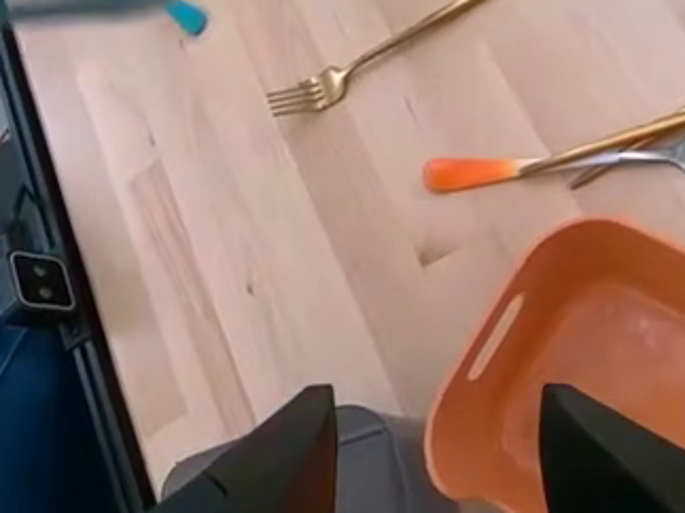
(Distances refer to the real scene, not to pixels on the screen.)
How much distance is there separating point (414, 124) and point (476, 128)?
4.0cm

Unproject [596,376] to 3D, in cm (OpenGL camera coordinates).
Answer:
(13.4, -6.3, -35.5)

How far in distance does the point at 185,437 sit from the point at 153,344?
0.071m

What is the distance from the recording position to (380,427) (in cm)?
39.4

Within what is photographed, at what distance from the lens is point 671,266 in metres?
0.301

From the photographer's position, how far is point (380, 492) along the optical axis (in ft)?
1.302

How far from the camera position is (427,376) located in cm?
39.8

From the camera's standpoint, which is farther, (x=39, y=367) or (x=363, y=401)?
(x=39, y=367)

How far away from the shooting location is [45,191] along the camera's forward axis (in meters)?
0.568

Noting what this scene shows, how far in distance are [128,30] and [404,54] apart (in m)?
0.242

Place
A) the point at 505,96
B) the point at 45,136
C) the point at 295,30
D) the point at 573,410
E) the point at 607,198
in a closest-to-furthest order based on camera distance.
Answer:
the point at 573,410 < the point at 607,198 < the point at 505,96 < the point at 295,30 < the point at 45,136

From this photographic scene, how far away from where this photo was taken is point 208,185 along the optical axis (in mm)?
497

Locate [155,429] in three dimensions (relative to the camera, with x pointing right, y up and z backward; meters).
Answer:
(-0.129, -0.120, -0.480)

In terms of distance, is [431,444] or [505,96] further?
[505,96]

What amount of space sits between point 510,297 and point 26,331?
0.392 m

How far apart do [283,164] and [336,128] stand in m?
0.044

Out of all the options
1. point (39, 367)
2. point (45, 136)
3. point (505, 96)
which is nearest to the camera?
point (505, 96)

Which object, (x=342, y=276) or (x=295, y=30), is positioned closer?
(x=342, y=276)

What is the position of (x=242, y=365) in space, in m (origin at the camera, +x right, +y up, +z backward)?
(-0.065, -0.072, -0.457)

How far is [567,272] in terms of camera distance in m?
0.338

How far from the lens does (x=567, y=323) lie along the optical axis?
365 mm

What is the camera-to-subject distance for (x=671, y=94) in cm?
36.8

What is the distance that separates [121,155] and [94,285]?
10.0 cm
